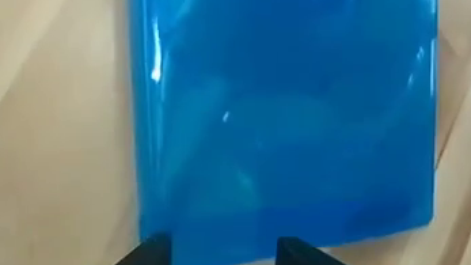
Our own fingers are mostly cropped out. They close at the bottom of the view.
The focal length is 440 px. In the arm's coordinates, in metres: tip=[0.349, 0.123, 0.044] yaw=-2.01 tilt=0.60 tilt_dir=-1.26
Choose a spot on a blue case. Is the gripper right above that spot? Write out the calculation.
Blue case: at (285, 18)
Going straight down, the gripper lands at: (176, 244)
Offset right in the image ≈ 0.038 m
Offset up in the image ≈ 0.077 m
Image right, in the arm's axes = (cos(yaw), sin(yaw)) = (cos(-2.01), sin(-2.01)) = (-0.425, -0.905)
Image up, in the arm's axes = (-sin(yaw), cos(yaw)) = (0.905, -0.425)
Move = offset right · image right + offset up · image up = 0.038 · (-0.425, -0.905) + 0.077 · (0.905, -0.425) = (0.054, -0.067) m
New position = tip + move = (0.349, 0.123) + (0.054, -0.067) = (0.403, 0.056) m
Length of the move = √(0.054² + (-0.067)²) = 0.086 m
Lined up (within 0.02 m)? 0.086 ≥ 0.02, so no
